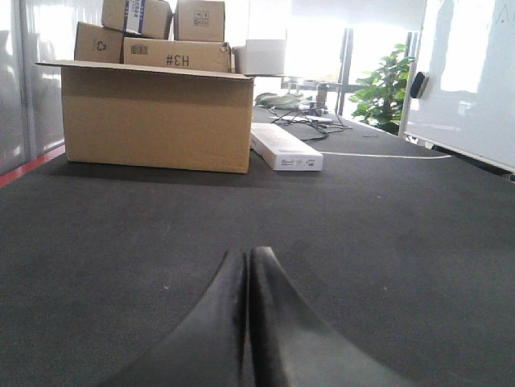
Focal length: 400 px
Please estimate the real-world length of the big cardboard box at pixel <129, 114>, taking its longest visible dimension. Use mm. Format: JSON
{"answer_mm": 441}
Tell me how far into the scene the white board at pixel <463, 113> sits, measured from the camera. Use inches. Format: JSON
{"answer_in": 56}
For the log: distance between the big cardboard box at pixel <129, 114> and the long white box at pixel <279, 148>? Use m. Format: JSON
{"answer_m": 0.42}
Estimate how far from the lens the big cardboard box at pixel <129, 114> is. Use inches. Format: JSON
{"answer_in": 37}
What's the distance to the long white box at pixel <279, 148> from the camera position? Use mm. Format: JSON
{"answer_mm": 1123}
